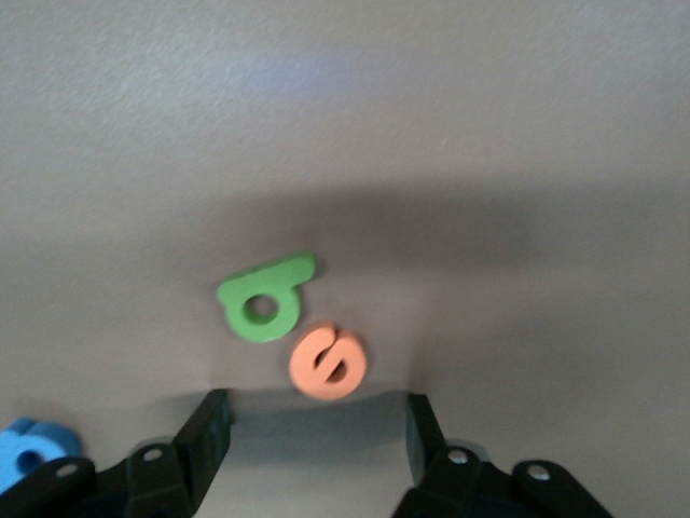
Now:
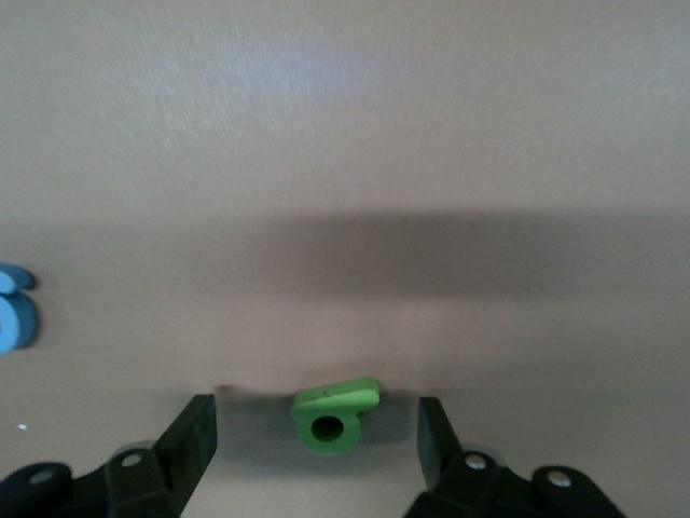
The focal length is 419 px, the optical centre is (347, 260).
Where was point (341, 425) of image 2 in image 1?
[278, 307]
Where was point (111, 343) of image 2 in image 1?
[6, 242]
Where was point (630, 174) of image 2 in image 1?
out of view
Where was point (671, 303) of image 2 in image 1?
[620, 133]
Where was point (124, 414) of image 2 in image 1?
[35, 326]
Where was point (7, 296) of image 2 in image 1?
out of view
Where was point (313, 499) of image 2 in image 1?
[260, 399]
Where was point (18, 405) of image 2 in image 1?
out of view
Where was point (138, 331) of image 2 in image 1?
[36, 225]
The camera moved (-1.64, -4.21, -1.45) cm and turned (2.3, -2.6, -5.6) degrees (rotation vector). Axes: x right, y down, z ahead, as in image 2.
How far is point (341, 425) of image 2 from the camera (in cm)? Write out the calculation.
In image 1: (278, 307)
Lens distortion: small
Corrected for the turn = (278, 307) rotated by (-2.3, 2.6, 5.6) degrees = (292, 318)
Disparity in y = 318 - 425 = -107 px
Pixels from centre = 318 - 260 = 58 px
Depth = (focal length * move down - pixels from centre * move ahead) / disparity = (419 * (-4.21) - 58 * (-1.45)) / (-107) = (-1763.99 - (-84.1)) / (-107) = -1679.89 / (-107) = 15.7 cm
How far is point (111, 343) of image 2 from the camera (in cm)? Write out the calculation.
In image 1: (6, 242)
Lens distortion: small
Corrected for the turn = (6, 242) rotated by (-2.3, 2.6, 5.6) degrees = (40, 228)
Disparity in y = 228 - 343 = -115 px
Pixels from centre = 228 - 260 = -32 px
Depth = (focal length * move down - pixels from centre * move ahead) / disparity = (419 * (-4.21) - (-32) * (-1.45)) / (-115) = (-1763.99 - 46.4) / (-115) = -1810.39 / (-115) = 15.7 cm
